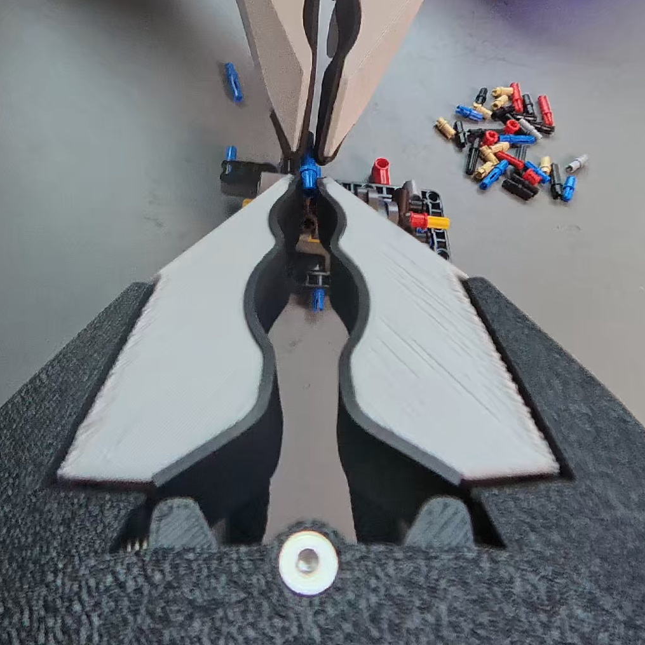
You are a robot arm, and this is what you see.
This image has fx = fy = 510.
Need to know if the spot at column 597, row 33 is further from the camera than the spot at column 342, row 406.

yes

From where this photo was taken, how far away is the spot at column 300, row 192? Use inches.

The z-distance from the camera to the spot at column 300, row 192 is 5.3 inches.

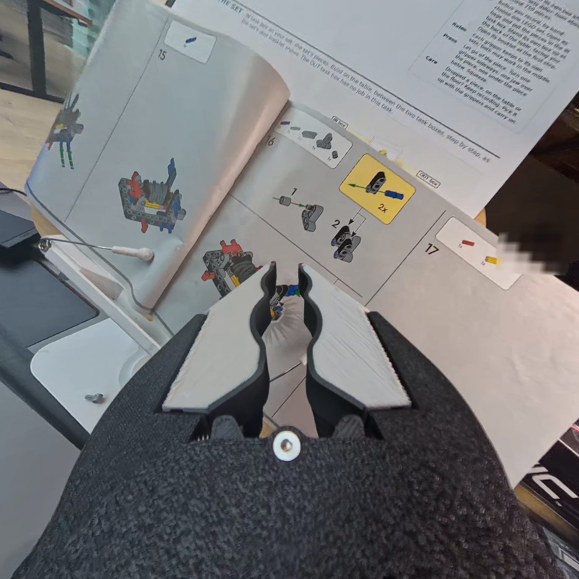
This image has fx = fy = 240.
Need to know if the spot at column 11, row 505 is further from the camera than the spot at column 575, row 140.

no

From where this photo was taken, how far away is the spot at column 561, row 146? Use inches.

The z-distance from the camera to the spot at column 561, row 146 is 129.4 inches.

